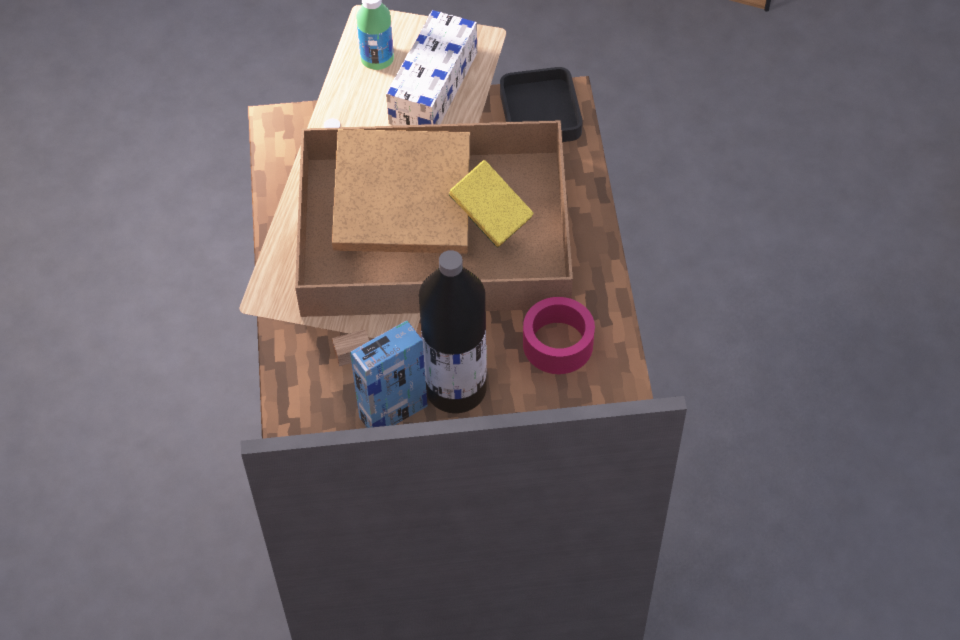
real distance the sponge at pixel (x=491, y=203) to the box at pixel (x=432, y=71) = 1 ft
